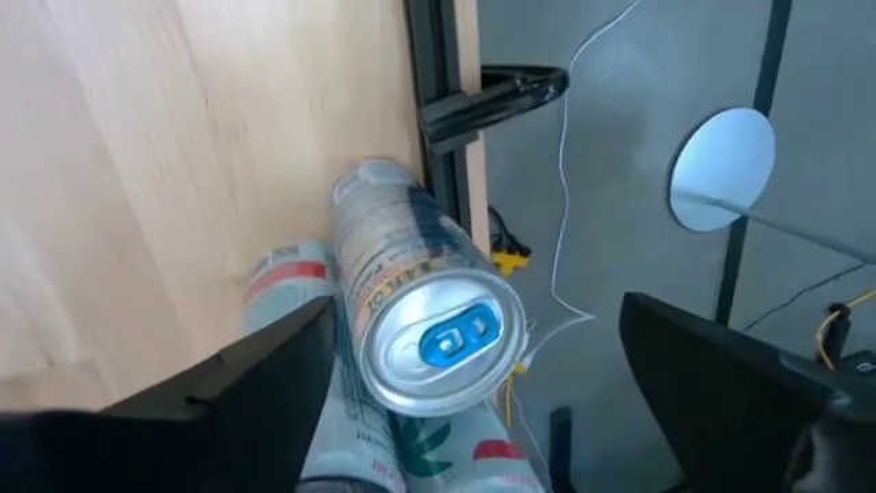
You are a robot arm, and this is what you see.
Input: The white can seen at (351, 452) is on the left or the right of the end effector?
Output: My answer: left.
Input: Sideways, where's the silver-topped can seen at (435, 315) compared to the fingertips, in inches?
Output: About 0.4in left.
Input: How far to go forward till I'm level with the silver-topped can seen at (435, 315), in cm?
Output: 2.1cm more.
